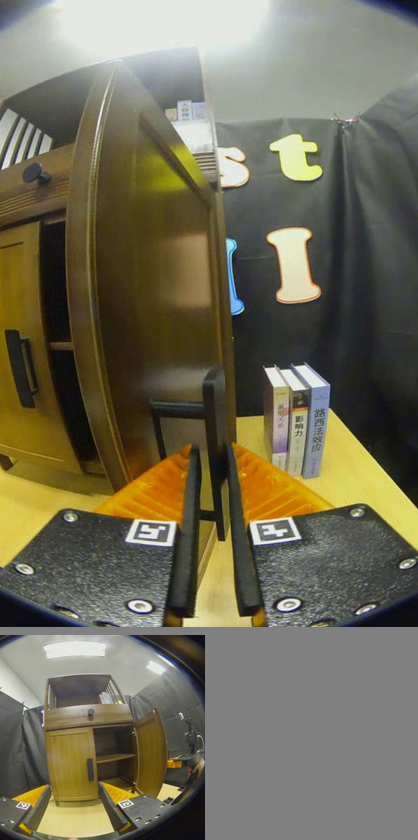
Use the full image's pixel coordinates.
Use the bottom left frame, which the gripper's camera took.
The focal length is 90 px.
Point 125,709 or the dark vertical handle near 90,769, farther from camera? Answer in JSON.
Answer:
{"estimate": "point 125,709"}
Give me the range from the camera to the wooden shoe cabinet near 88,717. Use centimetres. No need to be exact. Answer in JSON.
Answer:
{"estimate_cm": 55}
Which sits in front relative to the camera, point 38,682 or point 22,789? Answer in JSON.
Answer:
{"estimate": "point 22,789"}
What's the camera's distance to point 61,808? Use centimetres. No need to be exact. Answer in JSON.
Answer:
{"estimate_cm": 42}
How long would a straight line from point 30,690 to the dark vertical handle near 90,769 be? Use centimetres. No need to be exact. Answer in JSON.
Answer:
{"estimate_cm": 298}
